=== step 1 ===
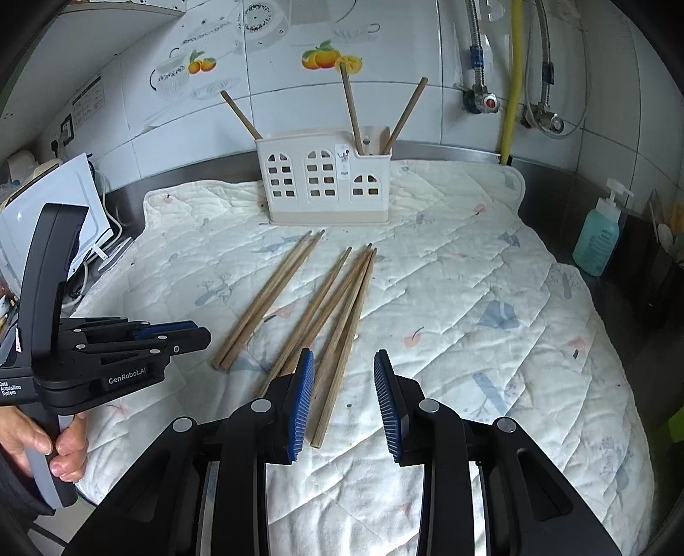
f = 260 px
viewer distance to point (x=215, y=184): 43.0 cm
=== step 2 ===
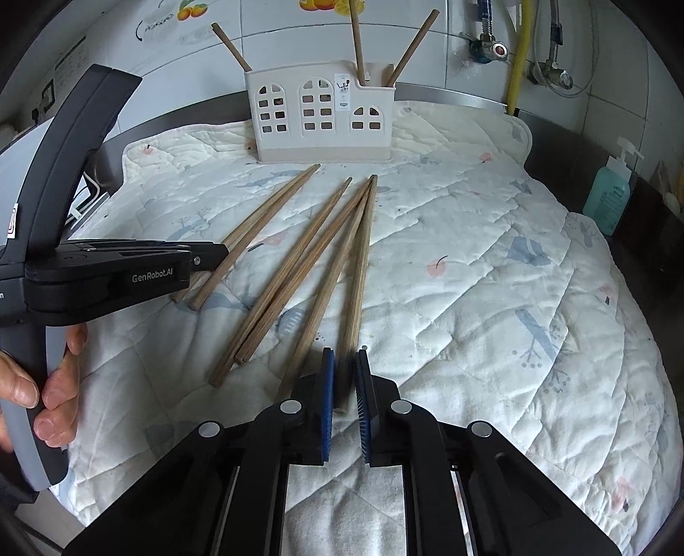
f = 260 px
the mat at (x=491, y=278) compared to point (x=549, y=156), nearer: The mat at (x=491, y=278)
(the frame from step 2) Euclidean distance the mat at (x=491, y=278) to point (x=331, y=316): 11.6 cm
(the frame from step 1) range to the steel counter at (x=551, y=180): 35.5 cm
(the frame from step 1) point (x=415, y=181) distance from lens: 40.1 cm
